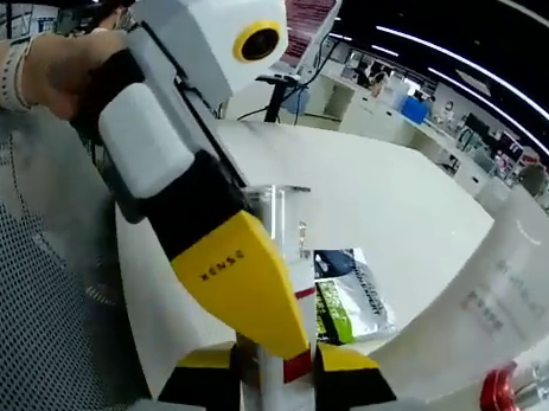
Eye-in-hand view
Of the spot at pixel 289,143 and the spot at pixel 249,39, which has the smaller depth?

The spot at pixel 249,39

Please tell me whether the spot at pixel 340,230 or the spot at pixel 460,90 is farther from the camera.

The spot at pixel 460,90

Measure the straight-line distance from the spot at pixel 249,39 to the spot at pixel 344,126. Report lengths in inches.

Roughly 119.9 inches

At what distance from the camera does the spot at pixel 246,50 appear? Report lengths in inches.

Roughly 4.3 inches

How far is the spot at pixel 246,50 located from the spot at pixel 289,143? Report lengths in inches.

Roughly 16.3 inches

